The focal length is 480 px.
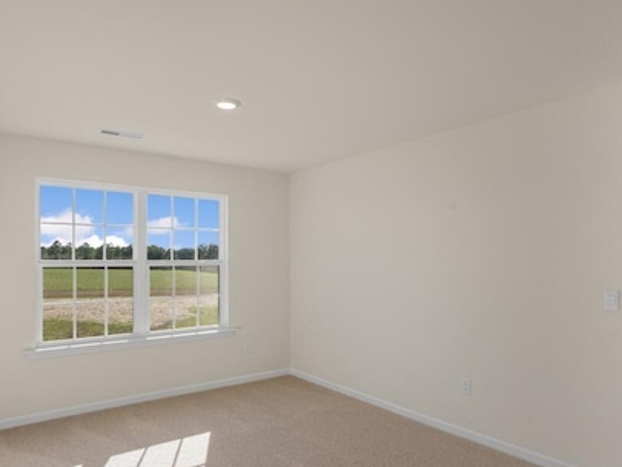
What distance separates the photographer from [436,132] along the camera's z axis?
13.0 feet

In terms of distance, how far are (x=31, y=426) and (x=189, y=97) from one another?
3048 millimetres

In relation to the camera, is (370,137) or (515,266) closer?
(515,266)

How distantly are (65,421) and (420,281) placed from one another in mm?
3297

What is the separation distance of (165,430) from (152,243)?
1.88 meters

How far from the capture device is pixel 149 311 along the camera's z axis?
4.78m

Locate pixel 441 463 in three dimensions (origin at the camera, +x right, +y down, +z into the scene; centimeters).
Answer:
(90, 158, 314)

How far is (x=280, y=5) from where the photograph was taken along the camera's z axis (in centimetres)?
207

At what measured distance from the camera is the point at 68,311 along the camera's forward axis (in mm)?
4350

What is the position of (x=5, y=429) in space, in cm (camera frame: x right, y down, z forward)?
(-250, 161, 388)

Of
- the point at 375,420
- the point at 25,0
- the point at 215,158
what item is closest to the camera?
the point at 25,0

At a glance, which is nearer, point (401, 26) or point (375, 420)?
point (401, 26)

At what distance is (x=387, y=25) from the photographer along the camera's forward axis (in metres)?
2.23

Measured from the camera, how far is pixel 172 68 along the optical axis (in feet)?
8.97

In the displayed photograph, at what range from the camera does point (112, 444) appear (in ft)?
11.7

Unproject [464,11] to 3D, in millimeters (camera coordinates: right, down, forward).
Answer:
(661, -945, 2084)

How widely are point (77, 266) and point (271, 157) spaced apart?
2.10 metres

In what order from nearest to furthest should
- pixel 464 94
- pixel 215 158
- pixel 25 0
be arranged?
1. pixel 25 0
2. pixel 464 94
3. pixel 215 158

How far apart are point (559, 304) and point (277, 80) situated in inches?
91.4

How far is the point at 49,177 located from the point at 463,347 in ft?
12.5

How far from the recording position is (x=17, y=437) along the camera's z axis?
3719 millimetres

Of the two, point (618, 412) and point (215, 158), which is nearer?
point (618, 412)

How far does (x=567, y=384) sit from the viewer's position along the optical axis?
9.88 feet
